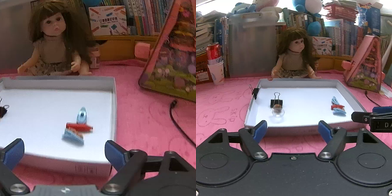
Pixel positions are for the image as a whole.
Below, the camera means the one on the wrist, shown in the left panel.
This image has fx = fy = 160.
**By what amount is point <7, 99> deeper than the white tray seen at <113, 116>?
[A] 0.04 meters
[B] 0.02 meters
[C] 0.09 meters**
[C]

**Give the range difference of point <52, 23> relative to point <110, 148>.
[A] 0.49 meters
[B] 0.26 meters**
[B]

**Kindly provide the distance between point <52, 23> and the white tray seen at <113, 116>.
[A] 0.29 meters
[B] 0.56 meters
[C] 1.08 meters**
[A]

**Would point <174, 166> be farther from the viewpoint than point <61, 17>?
[A] Yes
[B] No**
[B]

**How far is point <176, 105> located from point <103, 68>?
[A] 0.12 meters
[B] 1.23 meters
[C] 0.26 meters
[D] 0.56 meters**
[C]

**Is the gap between the camera and point <176, 105> smaller than 0.2 meters?
[A] No
[B] Yes**
[A]

